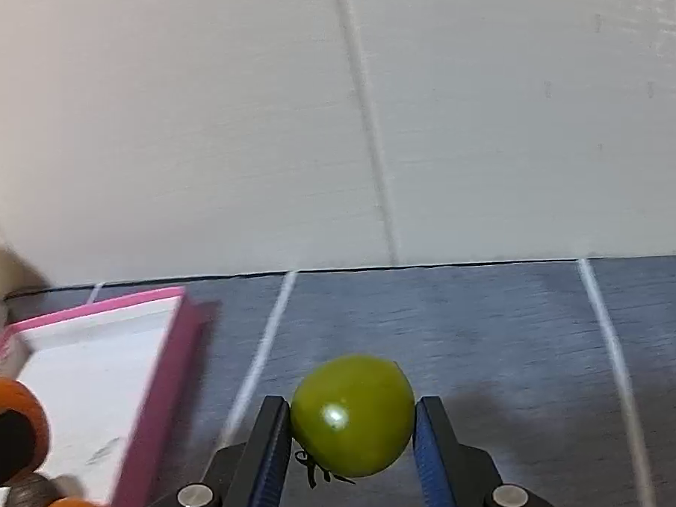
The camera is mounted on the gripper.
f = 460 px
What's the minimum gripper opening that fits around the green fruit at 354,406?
3.0 centimetres.
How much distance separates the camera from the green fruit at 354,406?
10.3 centimetres.
